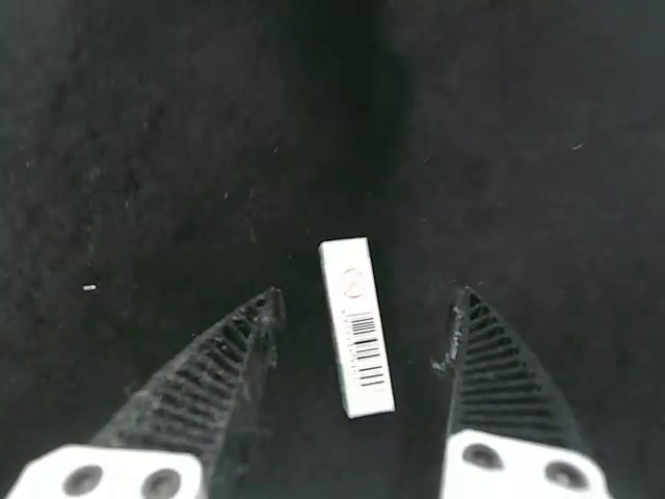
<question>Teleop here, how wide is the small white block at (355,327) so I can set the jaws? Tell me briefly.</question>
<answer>roughly 1.7 cm</answer>
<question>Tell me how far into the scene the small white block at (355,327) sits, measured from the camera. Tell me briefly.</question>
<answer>I'd say 16.6 cm.</answer>
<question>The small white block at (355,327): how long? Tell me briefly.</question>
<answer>I make the small white block at (355,327) about 6.1 cm.</answer>
